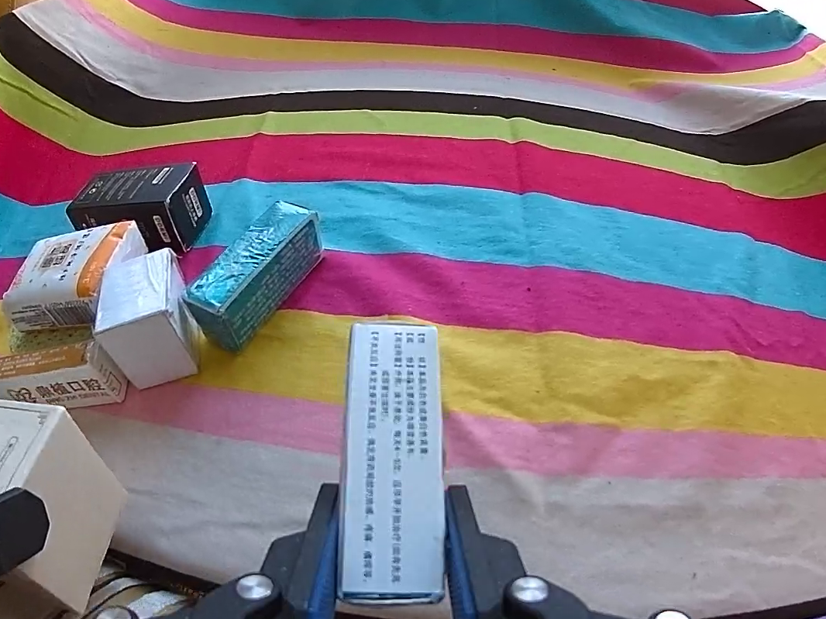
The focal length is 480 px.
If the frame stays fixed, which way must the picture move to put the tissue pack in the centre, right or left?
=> Right
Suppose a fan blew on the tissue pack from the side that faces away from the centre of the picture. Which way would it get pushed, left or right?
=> Right
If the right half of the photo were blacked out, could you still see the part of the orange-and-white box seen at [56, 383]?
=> Yes
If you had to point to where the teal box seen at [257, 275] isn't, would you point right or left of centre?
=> Right
